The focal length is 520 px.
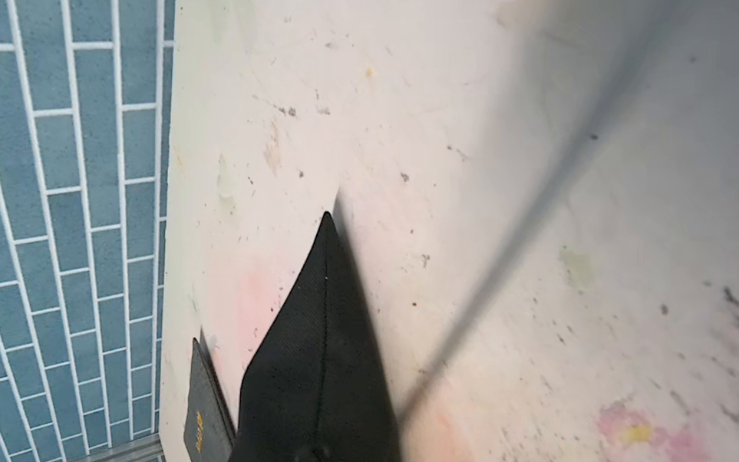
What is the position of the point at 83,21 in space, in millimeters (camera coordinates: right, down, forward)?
(-254, -172, 428)

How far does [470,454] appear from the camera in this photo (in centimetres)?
21.0

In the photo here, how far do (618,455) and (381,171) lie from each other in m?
0.13

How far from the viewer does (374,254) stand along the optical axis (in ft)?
0.80

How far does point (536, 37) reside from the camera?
0.534ft

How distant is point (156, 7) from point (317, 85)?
0.930 feet

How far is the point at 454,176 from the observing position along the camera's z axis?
196 millimetres

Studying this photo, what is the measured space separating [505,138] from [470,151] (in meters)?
0.01

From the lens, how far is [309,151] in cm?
28.2

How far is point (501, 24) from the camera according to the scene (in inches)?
6.77

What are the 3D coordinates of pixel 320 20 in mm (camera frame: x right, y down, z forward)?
(-26, -95, 256)

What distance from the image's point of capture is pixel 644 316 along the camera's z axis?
148mm

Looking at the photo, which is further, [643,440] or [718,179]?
[643,440]

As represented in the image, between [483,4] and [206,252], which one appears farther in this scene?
[206,252]

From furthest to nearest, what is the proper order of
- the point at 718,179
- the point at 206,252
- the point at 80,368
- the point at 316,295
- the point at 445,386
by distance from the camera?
the point at 80,368 > the point at 206,252 > the point at 316,295 > the point at 445,386 > the point at 718,179

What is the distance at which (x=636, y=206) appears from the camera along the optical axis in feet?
0.48

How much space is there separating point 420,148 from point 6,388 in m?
0.74

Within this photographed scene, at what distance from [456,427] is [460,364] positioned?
0.03m

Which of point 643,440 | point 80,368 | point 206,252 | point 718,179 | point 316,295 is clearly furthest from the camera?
point 80,368

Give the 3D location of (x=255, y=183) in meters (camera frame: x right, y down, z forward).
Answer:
(-0.080, -0.030, 0.350)

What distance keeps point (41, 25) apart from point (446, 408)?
43.6cm

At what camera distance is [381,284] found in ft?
0.80

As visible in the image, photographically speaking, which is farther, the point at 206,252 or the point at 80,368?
the point at 80,368
